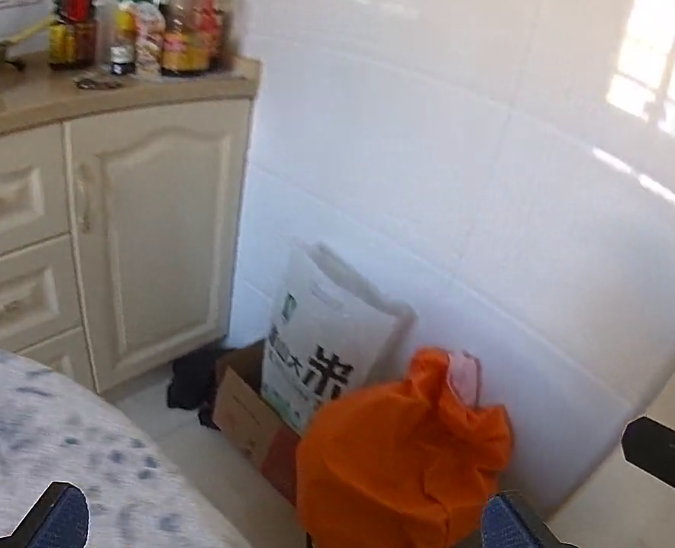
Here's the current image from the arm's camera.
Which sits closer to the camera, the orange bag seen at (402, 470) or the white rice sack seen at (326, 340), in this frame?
orange bag
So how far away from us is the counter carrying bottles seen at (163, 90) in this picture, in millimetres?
788
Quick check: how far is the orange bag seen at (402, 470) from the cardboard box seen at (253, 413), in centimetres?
39
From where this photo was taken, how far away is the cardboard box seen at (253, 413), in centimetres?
98
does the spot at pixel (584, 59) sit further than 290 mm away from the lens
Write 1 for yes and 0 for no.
1
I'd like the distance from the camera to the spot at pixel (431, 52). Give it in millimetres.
672
